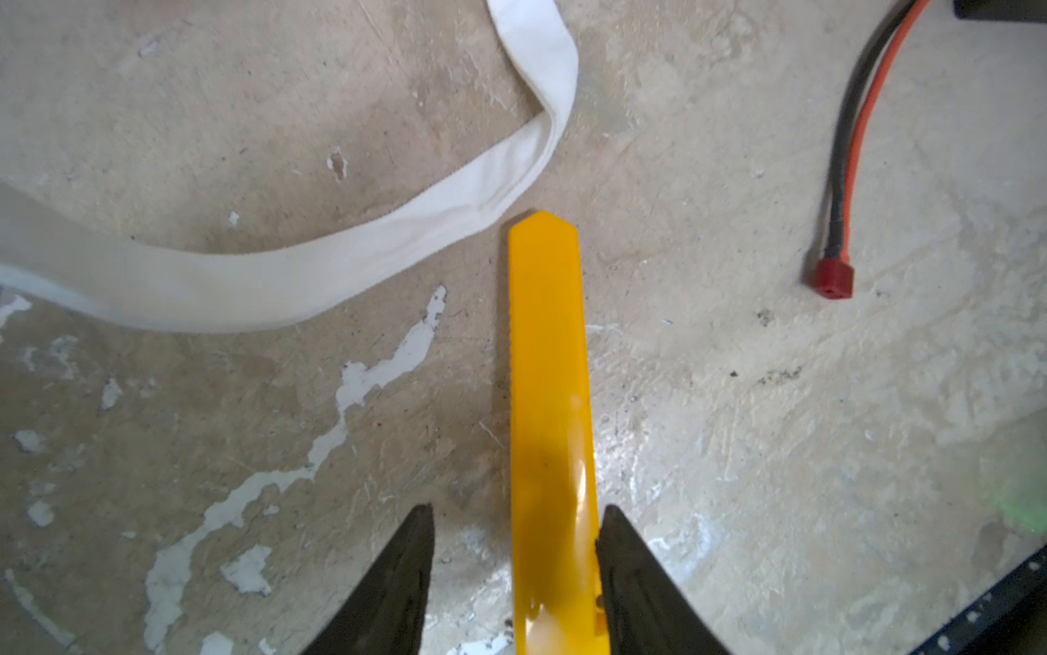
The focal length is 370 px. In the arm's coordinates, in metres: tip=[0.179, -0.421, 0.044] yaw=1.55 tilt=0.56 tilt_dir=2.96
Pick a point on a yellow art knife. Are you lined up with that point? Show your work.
Yellow art knife: at (549, 425)
Spot straight below the gripper: (516, 511)
Gap right in the picture ≈ 0.011 m
Gap up in the picture ≈ 0.022 m
Picture right, in the arm's axes = (cos(yaw), sin(yaw)) = (cos(1.55), sin(1.55)) = (0.021, 1.000)
Picture up, in the arm's axes = (-sin(yaw), cos(yaw)) = (-1.000, 0.021)
Move = gap right × picture right + gap up × picture up = 0.011 × (0.021, 1.000) + 0.022 × (-1.000, 0.021) = (-0.022, 0.011) m
New position = tip + move = (0.179, -0.421) + (-0.022, 0.011) = (0.157, -0.410) m
Distance to move = √((-0.022)² + 0.011²) = 0.025 m
Lined up (within 0.02 m)? 0.025 ≥ 0.02, so no
